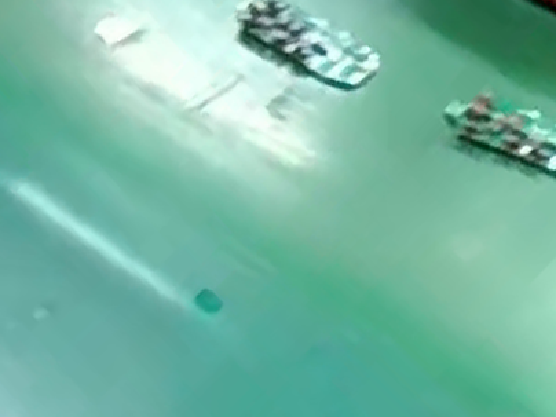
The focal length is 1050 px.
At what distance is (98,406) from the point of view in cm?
47.3

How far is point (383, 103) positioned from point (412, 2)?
0.623ft

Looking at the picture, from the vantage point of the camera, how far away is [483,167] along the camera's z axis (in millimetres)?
662

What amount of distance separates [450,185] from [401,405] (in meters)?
0.183

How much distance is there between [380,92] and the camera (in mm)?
687

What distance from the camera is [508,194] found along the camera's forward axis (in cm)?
65.2

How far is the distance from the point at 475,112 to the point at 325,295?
17.9cm

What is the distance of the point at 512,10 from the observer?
2.642 ft

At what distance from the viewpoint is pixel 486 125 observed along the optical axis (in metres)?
0.662

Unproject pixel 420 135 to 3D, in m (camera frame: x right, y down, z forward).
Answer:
(0.086, -0.044, 0.668)

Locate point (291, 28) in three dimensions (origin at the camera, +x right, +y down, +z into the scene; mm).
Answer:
(7, -116, 700)

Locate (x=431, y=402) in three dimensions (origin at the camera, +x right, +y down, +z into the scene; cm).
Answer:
(7.4, 9.5, 51.5)

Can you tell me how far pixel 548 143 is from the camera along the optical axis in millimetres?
661

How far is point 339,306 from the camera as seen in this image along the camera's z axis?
21.85 inches

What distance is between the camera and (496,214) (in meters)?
0.642
